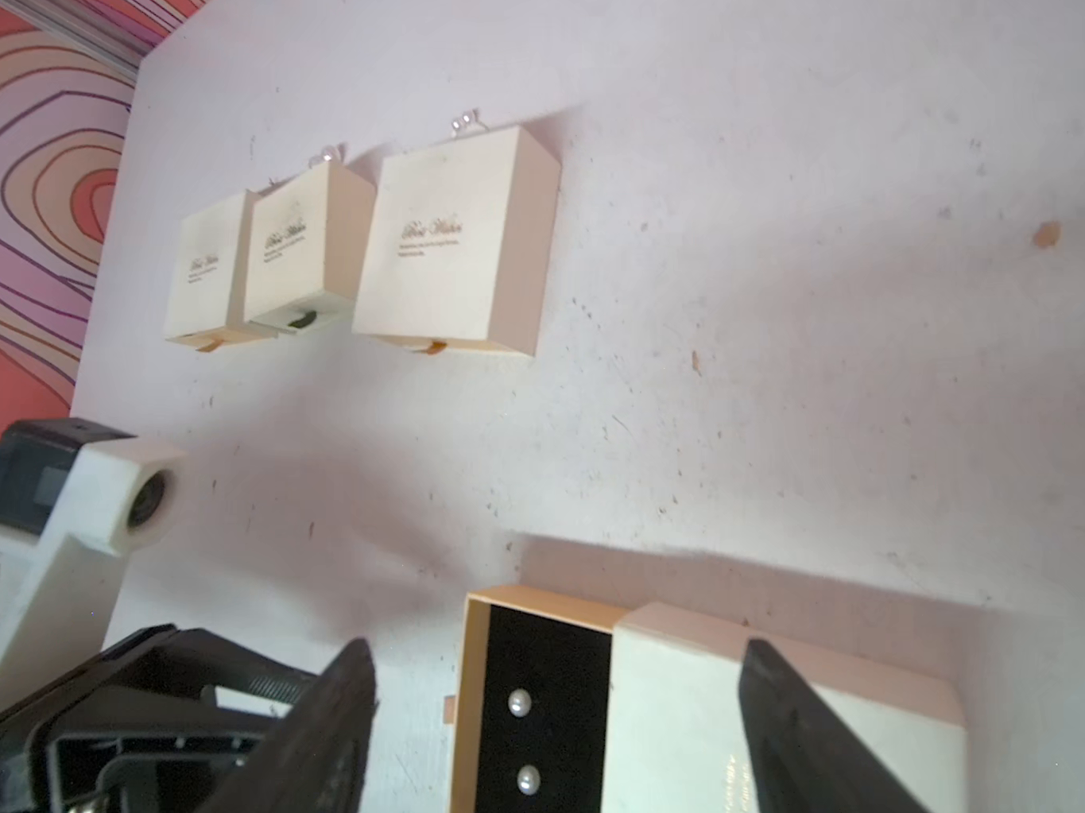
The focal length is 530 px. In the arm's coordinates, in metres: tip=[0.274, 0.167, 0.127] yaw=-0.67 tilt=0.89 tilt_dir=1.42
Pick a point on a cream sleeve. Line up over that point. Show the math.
Cream sleeve: at (683, 714)
Going straight down, the gripper lands at: (730, 600)
Gap right in the image ≈ -0.007 m
Gap up in the image ≈ -0.026 m
Image right, in the arm's axes = (cos(yaw), sin(yaw)) = (cos(-0.67), sin(-0.67)) = (0.784, -0.621)
Image up, in the arm's axes = (-sin(yaw), cos(yaw)) = (0.621, 0.784)
Move = gap right × image right + gap up × image up = -0.007 × (0.784, -0.621) + (-0.026) × (0.621, 0.784) = (-0.022, -0.016) m
Target = tip + move = (0.274, 0.167) + (-0.022, -0.016) = (0.252, 0.151) m
Length of the move = √((-0.022)² + (-0.016)²) = 0.027 m
Lined up before moving (within 0.02 m)? 0.027 ≥ 0.02, so no
